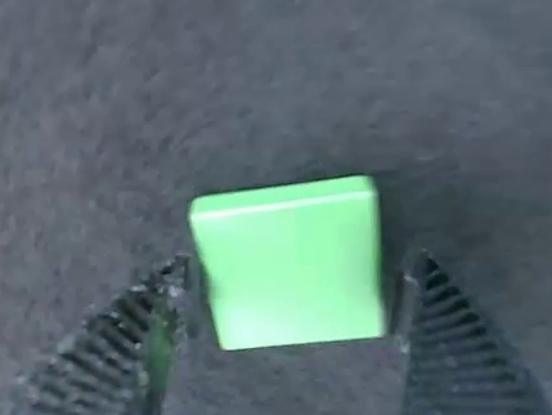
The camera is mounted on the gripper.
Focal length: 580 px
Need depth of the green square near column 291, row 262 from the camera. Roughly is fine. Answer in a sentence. The z-distance from the camera to the green square near column 291, row 262 is 119 millimetres.
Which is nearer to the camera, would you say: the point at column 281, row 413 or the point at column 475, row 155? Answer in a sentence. Looking at the point at column 281, row 413 and the point at column 475, row 155, what sits nearer the lens is the point at column 475, row 155.
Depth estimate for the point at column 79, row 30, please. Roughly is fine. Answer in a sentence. The depth of the point at column 79, row 30 is 104 millimetres.
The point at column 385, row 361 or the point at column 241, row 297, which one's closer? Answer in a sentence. Between the point at column 241, row 297 and the point at column 385, row 361, the lens is nearest to the point at column 241, row 297.
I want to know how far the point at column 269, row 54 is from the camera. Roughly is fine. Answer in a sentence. Relative to the camera, the point at column 269, row 54 sits at a depth of 109 millimetres.
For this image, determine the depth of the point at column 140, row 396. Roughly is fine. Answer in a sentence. In camera coordinates, the point at column 140, row 396 has a depth of 90 millimetres.
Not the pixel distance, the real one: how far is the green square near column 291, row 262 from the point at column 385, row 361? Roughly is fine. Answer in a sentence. In the real scene, the green square near column 291, row 262 and the point at column 385, row 361 are separated by 43 millimetres, point to point.
